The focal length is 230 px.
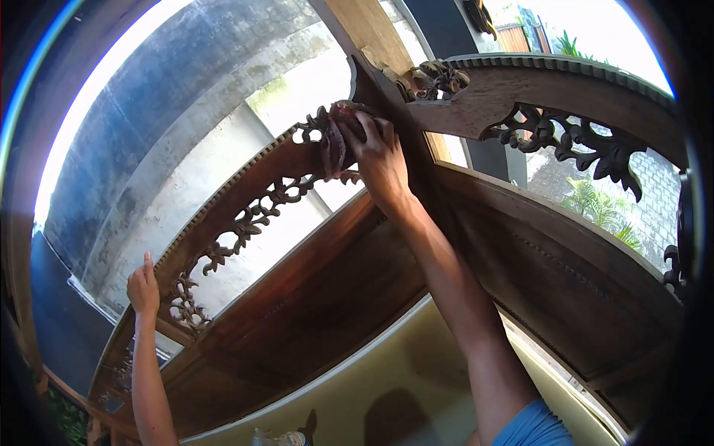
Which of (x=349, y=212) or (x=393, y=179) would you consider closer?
(x=393, y=179)

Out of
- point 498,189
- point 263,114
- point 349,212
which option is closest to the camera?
point 498,189

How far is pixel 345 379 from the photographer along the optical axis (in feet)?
2.35

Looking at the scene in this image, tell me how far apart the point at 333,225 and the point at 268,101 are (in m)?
1.17

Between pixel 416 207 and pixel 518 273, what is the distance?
10.21 inches

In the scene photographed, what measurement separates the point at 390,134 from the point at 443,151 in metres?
0.26

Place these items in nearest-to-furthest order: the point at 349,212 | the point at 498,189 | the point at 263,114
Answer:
1. the point at 498,189
2. the point at 349,212
3. the point at 263,114

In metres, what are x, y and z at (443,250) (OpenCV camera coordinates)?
(0.132, 0.031, 0.293)

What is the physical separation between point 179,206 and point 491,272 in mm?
1872

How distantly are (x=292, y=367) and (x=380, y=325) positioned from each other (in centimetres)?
31.6

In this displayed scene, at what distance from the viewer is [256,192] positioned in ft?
1.21

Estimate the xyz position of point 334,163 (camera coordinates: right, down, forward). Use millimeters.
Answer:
(-21, -103, 354)

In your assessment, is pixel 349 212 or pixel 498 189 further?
pixel 349 212

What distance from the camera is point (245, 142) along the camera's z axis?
1356 millimetres

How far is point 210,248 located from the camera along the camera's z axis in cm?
37.2

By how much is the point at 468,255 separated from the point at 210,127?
1.58 metres

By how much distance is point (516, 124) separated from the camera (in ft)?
0.61

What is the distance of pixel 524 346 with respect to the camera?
0.47 meters

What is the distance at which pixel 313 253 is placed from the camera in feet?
1.56

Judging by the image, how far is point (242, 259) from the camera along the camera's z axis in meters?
1.76

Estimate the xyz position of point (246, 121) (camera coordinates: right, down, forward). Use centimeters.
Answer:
(-66.8, -71.2, 129.6)

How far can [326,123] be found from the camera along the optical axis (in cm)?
36.7
